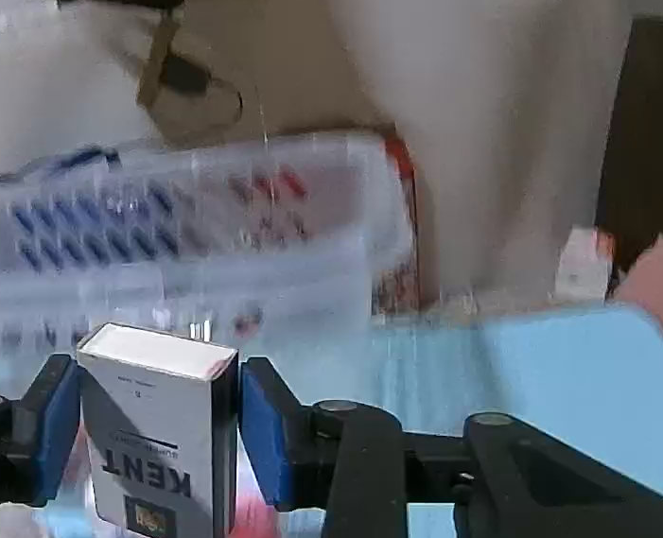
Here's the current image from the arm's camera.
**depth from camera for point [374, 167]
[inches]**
13.4 in.

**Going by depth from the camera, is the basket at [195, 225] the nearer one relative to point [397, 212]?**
No.

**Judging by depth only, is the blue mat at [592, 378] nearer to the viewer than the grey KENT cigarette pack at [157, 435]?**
No.

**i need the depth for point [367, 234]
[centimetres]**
25.1 cm.

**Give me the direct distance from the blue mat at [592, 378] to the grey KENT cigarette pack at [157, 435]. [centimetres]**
30.6 cm.

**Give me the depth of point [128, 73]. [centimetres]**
98.2 cm.

